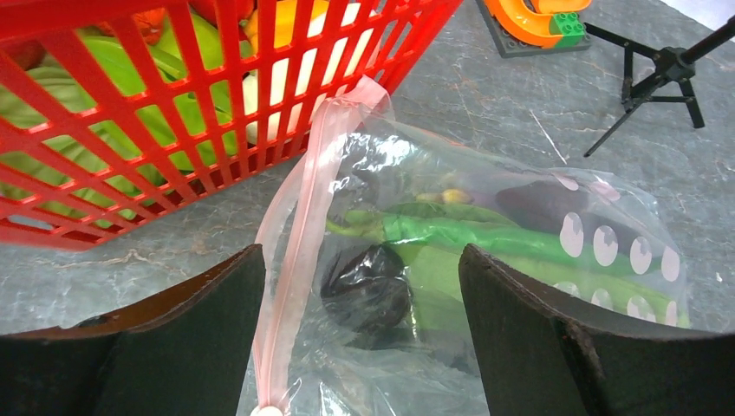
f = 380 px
The surface at column 202, row 25 lies at roughly 24.7 cm from the camera.
The distance from the camera to the surface at column 542, row 317 is 8.0 cm.
Between the surface at column 556, row 54 and the surface at column 324, row 56, the greater distance from the camera belongs to the surface at column 556, row 54.
Between the surface at column 222, row 345 and the surface at column 485, row 67, the lens is nearest to the surface at column 222, row 345.
The surface at column 485, row 67 lies at a distance from the surface at column 542, row 317 of about 38.5 cm.
